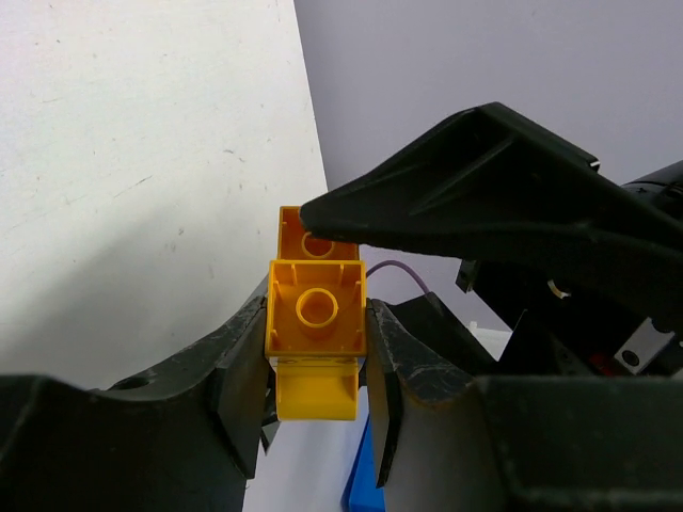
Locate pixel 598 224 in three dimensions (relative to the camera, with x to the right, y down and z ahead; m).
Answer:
(0.079, -0.011, 0.124)

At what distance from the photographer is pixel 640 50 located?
0.504 m

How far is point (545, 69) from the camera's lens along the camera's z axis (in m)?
0.543

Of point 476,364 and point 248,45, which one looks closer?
point 476,364

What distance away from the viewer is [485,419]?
1.47 inches

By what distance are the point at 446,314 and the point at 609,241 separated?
4.67 inches

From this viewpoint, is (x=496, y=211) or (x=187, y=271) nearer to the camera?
(x=496, y=211)

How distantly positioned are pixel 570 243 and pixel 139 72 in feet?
0.968

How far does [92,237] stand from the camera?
0.257 m

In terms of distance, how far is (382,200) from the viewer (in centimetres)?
14.5

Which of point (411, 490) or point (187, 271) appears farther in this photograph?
point (187, 271)

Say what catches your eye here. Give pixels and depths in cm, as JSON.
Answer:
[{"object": "yellow-orange lego", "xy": [317, 314], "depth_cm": 14.4}]

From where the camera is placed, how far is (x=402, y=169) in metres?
0.156

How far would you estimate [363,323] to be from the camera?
5.30 inches

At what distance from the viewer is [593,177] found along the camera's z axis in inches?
4.86

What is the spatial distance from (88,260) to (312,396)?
0.177 metres

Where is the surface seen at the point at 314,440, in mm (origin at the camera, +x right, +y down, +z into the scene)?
(-28, 263, 608)

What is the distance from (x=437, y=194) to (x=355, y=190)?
2.8 centimetres
